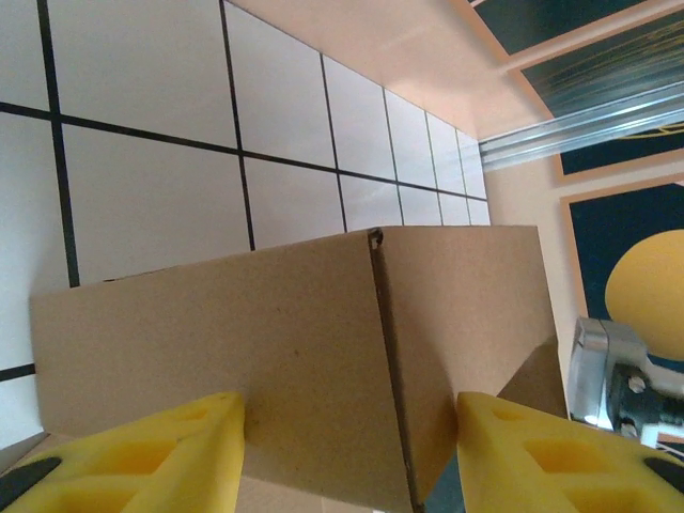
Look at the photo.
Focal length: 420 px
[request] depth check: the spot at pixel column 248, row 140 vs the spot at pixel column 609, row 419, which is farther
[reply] Measured from the camera, the farther of the spot at pixel column 248, row 140 and the spot at pixel column 609, row 419 is the spot at pixel column 248, row 140.
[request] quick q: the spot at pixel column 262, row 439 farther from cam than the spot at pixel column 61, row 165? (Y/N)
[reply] N
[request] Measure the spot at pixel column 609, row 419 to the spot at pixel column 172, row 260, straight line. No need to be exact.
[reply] The direct distance between the spot at pixel column 609, row 419 and the spot at pixel column 172, row 260 works out to 208mm.
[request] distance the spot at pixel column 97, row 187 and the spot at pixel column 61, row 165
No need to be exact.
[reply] The 3D distance between the spot at pixel column 97, row 187 and the spot at pixel column 61, row 165 comes to 16mm.
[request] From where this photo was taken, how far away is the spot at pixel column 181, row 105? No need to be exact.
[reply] From where the picture was taken, the spot at pixel column 181, row 105 is about 226mm away.
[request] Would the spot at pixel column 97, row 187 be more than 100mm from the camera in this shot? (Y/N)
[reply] Y
